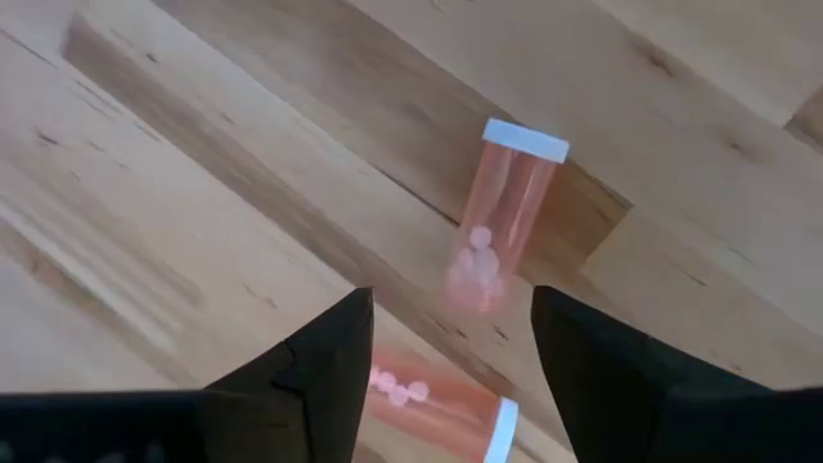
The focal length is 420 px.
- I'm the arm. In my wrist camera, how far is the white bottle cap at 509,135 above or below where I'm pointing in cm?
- 4 cm up.
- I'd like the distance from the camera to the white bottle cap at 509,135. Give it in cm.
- 13 cm.
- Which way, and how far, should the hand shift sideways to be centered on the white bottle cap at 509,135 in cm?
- 2 cm right.
